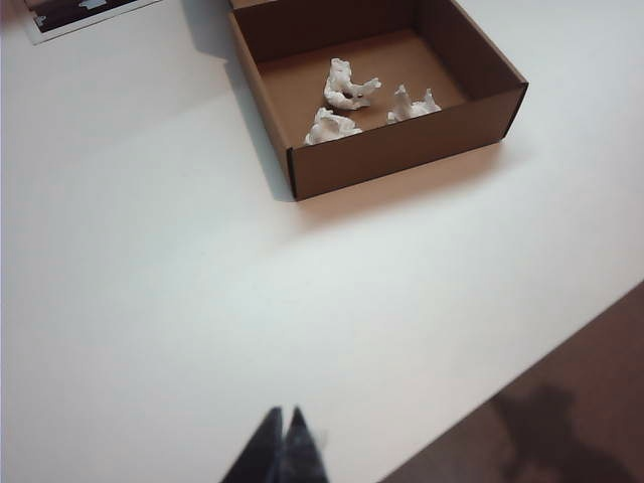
Out of pixel (251,98) and pixel (369,306), the one further from the camera is pixel (251,98).
Out of pixel (582,122) and pixel (276,230), the one further from the camera is pixel (582,122).
The depth of pixel (273,219) is 38.2 centimeters.
The distance between the lens and pixel (500,60) is 39.7 centimeters.
